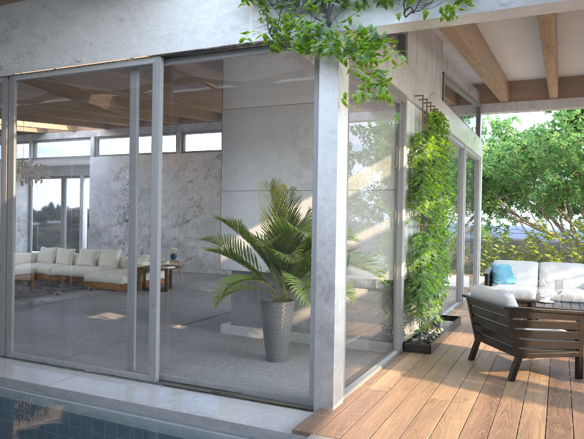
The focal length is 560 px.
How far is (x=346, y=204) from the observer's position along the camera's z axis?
4.25 metres

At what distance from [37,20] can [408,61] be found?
368 cm

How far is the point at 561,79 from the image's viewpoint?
10.6 m

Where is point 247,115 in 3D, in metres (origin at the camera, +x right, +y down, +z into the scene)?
(-0.35, -0.82, 4.44)

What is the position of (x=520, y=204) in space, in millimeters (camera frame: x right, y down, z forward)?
(8279, -539, 20207)

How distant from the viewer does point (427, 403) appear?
13.7 ft

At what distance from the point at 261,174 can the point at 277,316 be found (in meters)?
1.10

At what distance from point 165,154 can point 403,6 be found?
2274 millimetres

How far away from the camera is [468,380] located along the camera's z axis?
482 cm

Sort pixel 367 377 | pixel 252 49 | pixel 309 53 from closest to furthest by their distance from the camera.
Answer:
pixel 309 53 → pixel 252 49 → pixel 367 377

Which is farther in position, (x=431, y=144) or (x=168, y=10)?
(x=431, y=144)

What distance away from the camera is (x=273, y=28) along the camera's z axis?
4.05 m

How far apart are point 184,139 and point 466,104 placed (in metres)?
6.53

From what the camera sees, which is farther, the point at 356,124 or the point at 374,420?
the point at 356,124

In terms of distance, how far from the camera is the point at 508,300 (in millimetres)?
4854

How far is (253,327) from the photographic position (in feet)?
14.5

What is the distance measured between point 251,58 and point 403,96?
75.6 inches

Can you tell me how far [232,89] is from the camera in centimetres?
451

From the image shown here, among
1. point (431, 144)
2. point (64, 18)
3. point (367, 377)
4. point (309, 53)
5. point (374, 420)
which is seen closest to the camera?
point (374, 420)

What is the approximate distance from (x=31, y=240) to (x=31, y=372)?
122 cm

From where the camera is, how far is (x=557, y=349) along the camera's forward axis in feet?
16.2

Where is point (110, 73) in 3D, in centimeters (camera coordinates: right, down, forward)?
(-159, -128, 494)

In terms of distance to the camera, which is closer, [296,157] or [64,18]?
[296,157]
